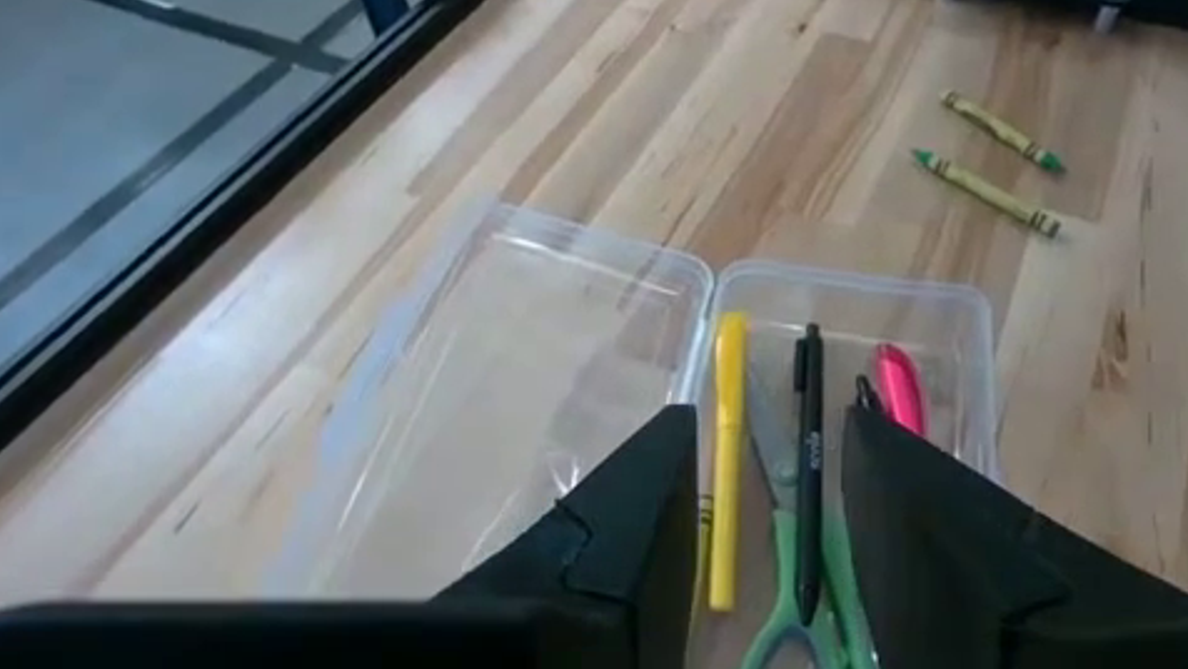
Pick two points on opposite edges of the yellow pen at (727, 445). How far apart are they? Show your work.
True size ≈ 14.0 cm
Edges: (722, 612), (732, 313)
Apparent size = √((732 - 722)² + (612 - 313)²) = 299 px
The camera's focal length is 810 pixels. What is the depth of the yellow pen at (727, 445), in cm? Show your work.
Depth = focal length × true size / apparent size = 810 × 14.0 / 299 = 37.9 cm
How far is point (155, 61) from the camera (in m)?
2.253
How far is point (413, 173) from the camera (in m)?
0.506
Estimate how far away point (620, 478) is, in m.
0.082
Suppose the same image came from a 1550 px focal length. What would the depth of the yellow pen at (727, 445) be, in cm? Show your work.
Depth = focal length × true size / apparent size = 1550 × 14.0 / 299 = 72.6 cm
